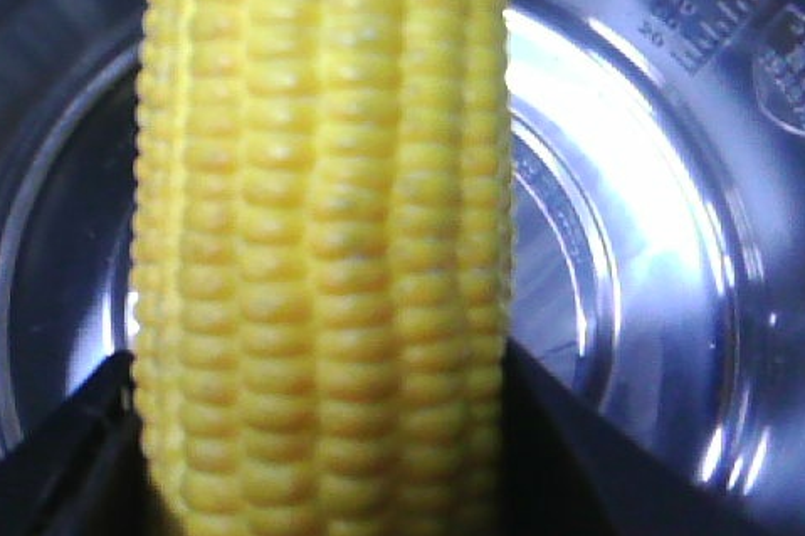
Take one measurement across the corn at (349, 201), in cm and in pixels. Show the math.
True size: about 4.3 cm
Opposite edges: (138, 201), (508, 201)
Apparent size = 508 - 138 = 370 px
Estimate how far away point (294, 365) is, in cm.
8.4
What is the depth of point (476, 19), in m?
0.093
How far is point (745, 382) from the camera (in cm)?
17.5
